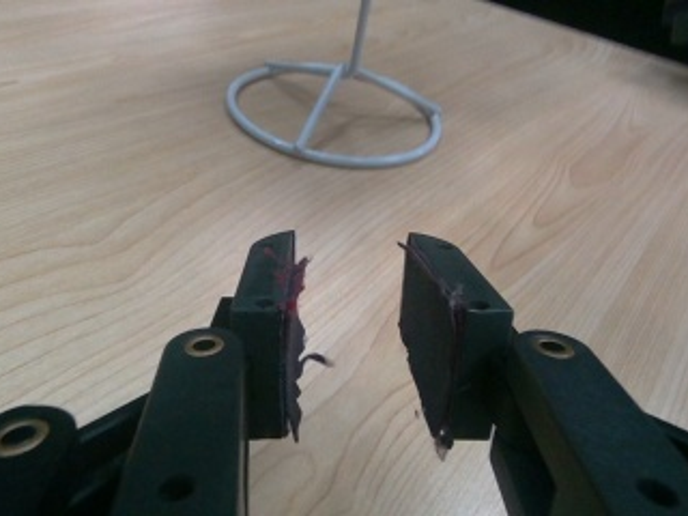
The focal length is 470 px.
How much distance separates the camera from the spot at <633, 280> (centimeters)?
about 22.5 cm

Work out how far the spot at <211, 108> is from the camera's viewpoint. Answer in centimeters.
about 27.9 cm

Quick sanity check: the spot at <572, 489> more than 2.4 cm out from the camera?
yes

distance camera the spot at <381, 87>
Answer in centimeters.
about 33.8 cm

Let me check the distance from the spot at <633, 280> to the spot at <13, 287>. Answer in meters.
about 0.260 m

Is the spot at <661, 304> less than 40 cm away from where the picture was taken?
yes

